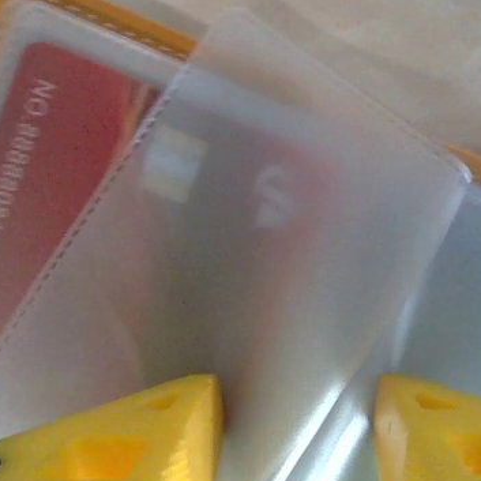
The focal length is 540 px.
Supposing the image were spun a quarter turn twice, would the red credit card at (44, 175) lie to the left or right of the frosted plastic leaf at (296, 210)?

right

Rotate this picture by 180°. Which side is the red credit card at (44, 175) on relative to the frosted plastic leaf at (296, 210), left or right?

right

